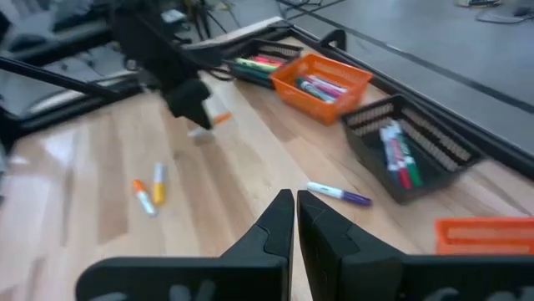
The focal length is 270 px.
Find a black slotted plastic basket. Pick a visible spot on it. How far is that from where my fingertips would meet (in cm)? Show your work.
Where the fingertips would meet: pixel (294, 197), depth ≈ 10.9 cm
Black slotted plastic basket: pixel (445, 155), depth ≈ 35.5 cm
Forward = object depth − fingertip depth = 35.5 − 10.9 = 24.6 cm
Right of the fingertips ≈ 22.5 cm
Down from the fingertips ≈ -1.4 cm
Distance = √(forward² + right² + down²) = √(24.6² + 22.5² + (-1.4)²) = 33.4 cm
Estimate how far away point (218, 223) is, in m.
0.37
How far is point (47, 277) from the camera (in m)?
0.35
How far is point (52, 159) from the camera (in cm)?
53.9
